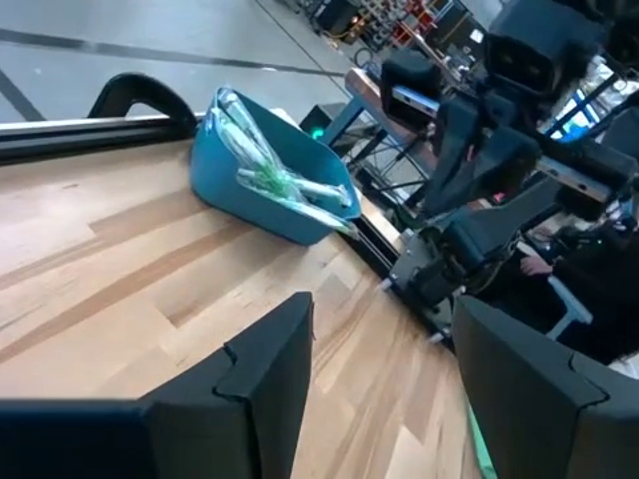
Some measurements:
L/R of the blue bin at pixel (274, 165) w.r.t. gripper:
left
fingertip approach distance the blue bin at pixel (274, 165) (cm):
42.3
